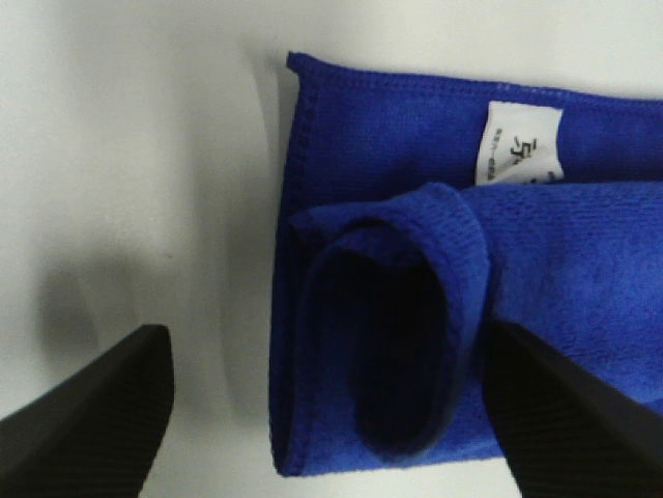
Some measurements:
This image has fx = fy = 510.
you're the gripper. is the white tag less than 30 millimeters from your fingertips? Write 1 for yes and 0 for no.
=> 0
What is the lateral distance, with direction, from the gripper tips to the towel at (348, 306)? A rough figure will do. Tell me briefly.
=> 4 millimeters right.
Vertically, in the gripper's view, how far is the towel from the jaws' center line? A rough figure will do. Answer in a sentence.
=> It's 15 millimeters up.
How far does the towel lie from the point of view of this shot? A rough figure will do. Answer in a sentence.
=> I'd estimate 115 millimeters.
